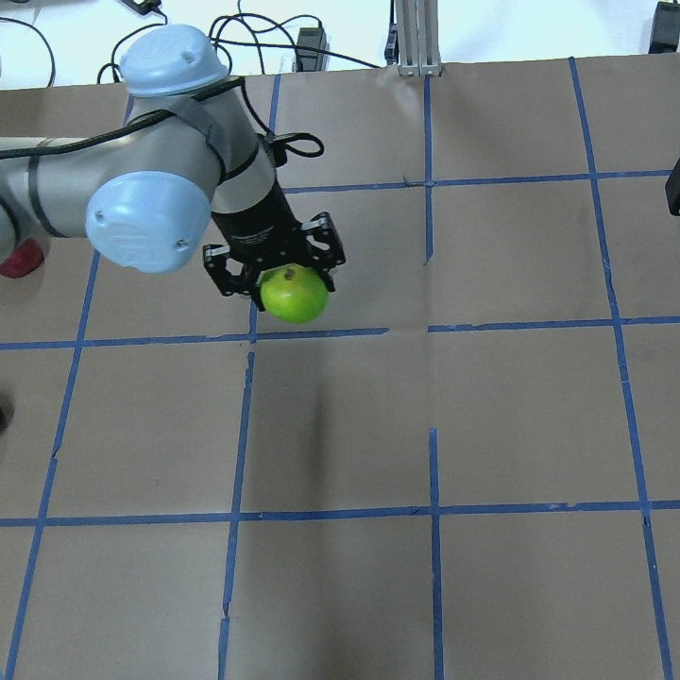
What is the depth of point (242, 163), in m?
0.575
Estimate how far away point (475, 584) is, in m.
0.747
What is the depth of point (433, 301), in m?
0.902
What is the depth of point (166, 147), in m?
0.475
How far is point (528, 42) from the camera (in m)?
1.200
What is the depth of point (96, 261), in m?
0.957
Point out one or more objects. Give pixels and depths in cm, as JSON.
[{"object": "aluminium frame post", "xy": [417, 21], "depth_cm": 97.1}, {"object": "black power adapter", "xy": [314, 38], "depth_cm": 120.5}]
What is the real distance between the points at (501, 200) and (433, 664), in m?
0.614
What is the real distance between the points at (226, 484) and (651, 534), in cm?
51.0
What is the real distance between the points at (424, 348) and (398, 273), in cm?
12.2
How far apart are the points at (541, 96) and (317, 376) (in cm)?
56.7
